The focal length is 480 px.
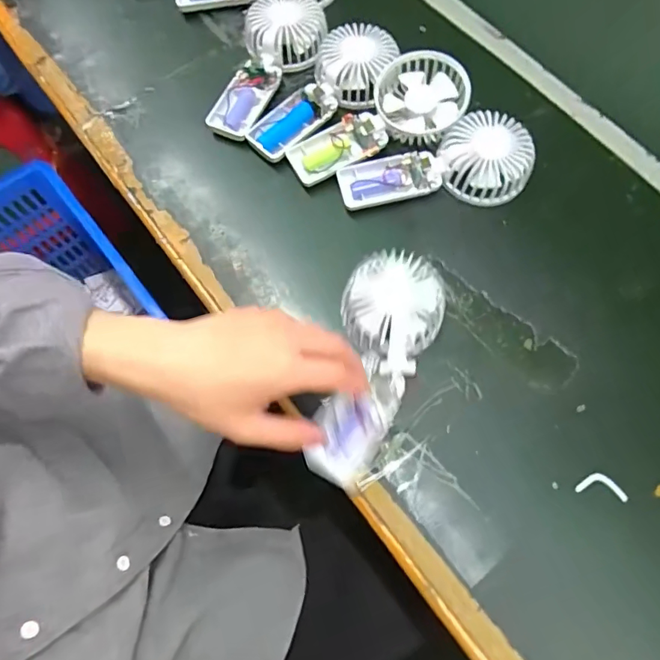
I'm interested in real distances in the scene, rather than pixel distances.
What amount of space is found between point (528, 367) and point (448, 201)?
171 mm

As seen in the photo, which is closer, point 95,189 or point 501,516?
point 501,516

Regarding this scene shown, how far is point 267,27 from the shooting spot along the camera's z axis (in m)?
0.502

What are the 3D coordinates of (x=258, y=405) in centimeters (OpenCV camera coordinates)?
(-4.8, 5.1, 32.0)

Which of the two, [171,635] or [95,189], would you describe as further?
[95,189]

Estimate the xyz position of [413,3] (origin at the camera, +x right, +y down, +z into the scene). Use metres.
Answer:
(0.094, -0.366, 0.534)

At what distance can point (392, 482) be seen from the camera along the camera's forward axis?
37.9cm

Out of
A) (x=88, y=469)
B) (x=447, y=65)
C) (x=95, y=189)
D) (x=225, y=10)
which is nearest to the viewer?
(x=88, y=469)

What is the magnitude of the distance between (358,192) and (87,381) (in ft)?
0.952

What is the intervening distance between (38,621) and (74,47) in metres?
0.592

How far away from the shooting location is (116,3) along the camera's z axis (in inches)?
21.16

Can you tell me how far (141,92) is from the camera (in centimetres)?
52.5

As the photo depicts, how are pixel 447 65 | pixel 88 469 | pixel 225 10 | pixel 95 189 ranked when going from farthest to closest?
pixel 95 189 → pixel 225 10 → pixel 447 65 → pixel 88 469

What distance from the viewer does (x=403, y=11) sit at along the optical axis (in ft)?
1.769

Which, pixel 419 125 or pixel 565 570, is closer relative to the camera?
pixel 565 570

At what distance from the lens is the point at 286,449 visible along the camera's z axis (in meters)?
0.331

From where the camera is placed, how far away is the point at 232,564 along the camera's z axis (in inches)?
17.84

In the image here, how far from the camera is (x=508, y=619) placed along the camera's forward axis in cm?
34.4

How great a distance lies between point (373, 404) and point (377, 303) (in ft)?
0.273

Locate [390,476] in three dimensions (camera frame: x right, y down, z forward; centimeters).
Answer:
(4.8, 11.8, 38.0)

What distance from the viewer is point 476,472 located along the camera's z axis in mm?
381

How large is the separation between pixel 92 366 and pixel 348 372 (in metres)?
0.168

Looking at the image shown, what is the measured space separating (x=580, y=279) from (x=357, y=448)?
0.819 ft
